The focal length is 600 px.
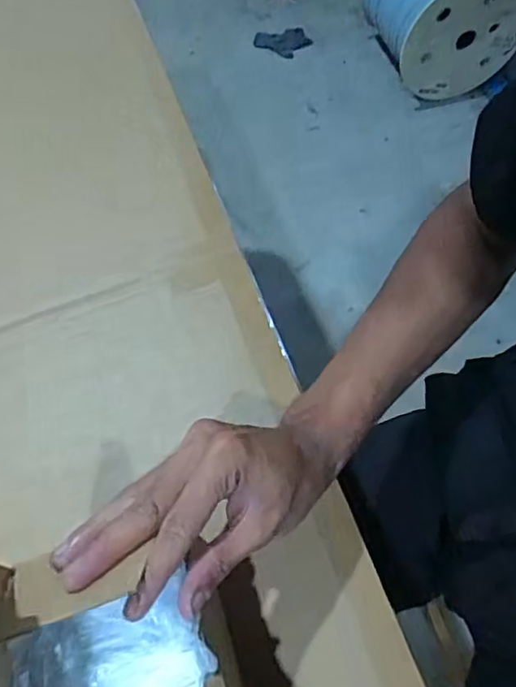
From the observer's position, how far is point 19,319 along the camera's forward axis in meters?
0.530

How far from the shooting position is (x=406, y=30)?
4.494 feet

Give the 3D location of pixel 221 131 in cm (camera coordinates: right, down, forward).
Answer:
(-9.3, -54.4, 152.3)

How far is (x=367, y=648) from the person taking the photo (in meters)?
0.397

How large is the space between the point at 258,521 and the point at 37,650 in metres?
0.126

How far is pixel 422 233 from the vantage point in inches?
18.14

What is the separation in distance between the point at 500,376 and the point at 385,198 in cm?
99.1

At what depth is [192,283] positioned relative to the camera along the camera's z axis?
0.527 m

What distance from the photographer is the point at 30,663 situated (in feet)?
1.057

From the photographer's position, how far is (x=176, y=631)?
1.051 feet

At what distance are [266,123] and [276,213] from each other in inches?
11.65

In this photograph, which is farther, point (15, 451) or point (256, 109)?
point (256, 109)

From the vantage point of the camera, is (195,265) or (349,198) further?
(349,198)

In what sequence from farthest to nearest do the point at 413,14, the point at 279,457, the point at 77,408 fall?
the point at 413,14, the point at 77,408, the point at 279,457

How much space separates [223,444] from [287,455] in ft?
0.154

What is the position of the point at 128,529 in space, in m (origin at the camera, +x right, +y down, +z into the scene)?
(-0.067, 0.096, 0.327)

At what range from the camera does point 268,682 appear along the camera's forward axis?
0.407 meters

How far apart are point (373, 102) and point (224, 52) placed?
44.8 cm

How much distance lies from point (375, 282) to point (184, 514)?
1.036m

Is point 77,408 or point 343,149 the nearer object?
point 77,408

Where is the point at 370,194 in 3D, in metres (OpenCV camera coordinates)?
(0.272, -0.360, 1.421)

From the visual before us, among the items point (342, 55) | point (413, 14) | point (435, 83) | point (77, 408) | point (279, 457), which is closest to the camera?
point (279, 457)

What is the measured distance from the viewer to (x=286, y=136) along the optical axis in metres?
1.526
